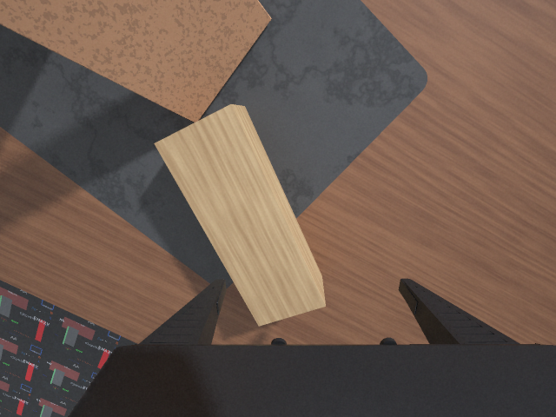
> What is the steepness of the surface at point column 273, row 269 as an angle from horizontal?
~0°
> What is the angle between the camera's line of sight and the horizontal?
~70°
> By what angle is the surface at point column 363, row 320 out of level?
~0°
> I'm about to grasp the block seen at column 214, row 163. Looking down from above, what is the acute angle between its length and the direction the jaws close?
~66°
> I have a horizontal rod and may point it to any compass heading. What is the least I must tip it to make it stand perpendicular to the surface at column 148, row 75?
~37°
